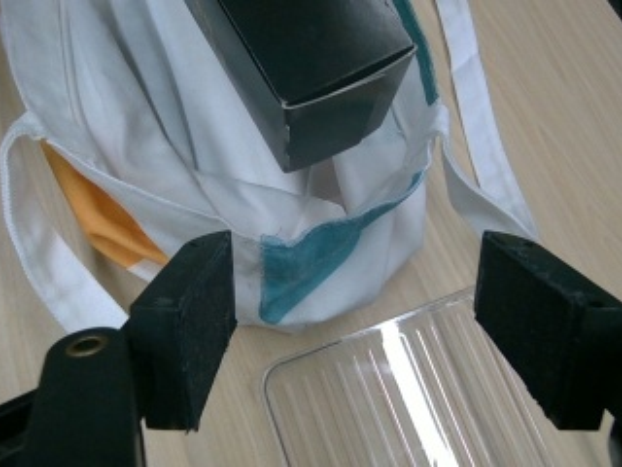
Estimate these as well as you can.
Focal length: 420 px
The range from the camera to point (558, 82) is 36.3 centimeters.
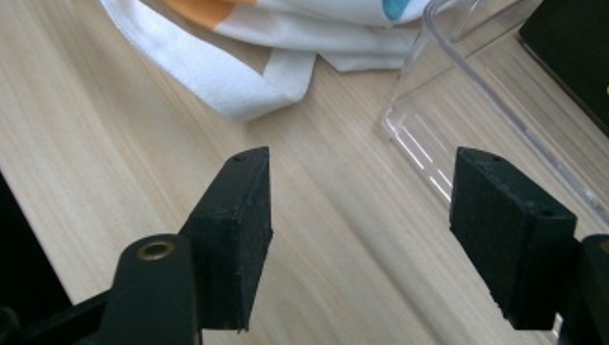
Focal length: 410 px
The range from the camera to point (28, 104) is 19.1 centimeters.
